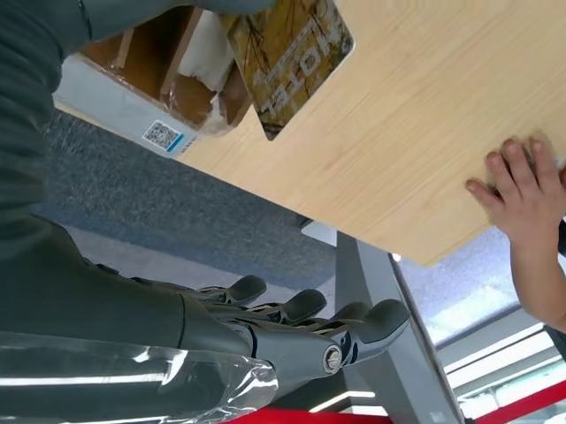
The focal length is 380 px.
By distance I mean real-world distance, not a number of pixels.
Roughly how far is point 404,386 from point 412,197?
83.6 centimetres

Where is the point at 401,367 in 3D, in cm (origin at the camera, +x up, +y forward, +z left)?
(-47.9, 113.9, -36.3)

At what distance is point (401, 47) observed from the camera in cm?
31.4

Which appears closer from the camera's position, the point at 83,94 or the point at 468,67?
the point at 83,94

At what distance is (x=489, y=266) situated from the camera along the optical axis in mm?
2345

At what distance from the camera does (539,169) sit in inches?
17.12

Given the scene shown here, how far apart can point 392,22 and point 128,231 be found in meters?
1.406

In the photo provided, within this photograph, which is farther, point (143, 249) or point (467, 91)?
point (143, 249)

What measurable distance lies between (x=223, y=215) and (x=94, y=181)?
0.468m

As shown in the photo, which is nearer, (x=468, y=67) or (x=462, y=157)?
(x=468, y=67)

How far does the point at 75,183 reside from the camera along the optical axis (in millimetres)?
1298

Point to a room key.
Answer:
(287,57)

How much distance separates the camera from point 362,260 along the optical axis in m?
1.386

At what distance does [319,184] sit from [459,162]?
0.551 ft

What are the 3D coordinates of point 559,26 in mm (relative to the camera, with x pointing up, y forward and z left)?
(165, 323, -245)

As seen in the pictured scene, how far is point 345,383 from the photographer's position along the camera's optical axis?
2.976 metres

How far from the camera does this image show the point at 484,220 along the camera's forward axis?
1.725 ft

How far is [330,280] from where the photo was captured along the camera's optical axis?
2060 millimetres
